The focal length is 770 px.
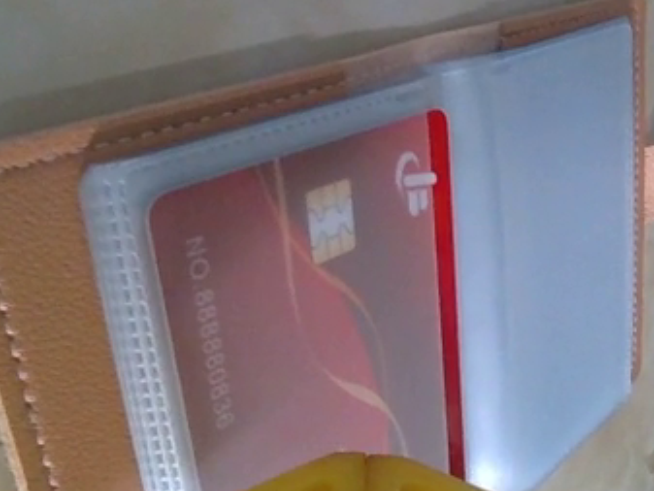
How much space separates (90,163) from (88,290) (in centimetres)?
1.5

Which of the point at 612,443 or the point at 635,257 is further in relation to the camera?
the point at 612,443

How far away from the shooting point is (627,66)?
171 mm

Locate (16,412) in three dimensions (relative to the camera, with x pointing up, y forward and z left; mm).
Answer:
(-19, 91, 36)

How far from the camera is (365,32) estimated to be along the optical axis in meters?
0.124

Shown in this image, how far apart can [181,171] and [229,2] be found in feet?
0.092

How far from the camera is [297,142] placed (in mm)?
104

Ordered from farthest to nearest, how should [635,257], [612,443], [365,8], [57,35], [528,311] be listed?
1. [612,443]
2. [635,257]
3. [528,311]
4. [365,8]
5. [57,35]

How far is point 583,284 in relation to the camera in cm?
17.1

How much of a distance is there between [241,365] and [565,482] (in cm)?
13.5

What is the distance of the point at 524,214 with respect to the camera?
0.488 ft

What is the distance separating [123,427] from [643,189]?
15.0 centimetres

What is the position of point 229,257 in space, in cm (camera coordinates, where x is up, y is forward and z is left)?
(-0.1, 9.9, 1.2)

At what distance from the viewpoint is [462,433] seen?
147mm

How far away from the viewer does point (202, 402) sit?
0.102 meters

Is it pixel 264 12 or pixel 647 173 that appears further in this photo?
pixel 647 173

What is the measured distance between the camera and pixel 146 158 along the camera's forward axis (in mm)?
91

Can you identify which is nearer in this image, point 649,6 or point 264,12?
point 264,12

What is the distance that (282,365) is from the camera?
4.28 inches

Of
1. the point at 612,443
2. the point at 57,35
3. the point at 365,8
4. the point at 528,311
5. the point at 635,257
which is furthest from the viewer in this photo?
the point at 612,443

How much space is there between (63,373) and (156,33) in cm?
4.4

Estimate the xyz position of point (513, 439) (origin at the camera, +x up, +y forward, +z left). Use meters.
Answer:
(-0.041, 0.160, -0.039)

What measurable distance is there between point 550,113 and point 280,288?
2.97 inches
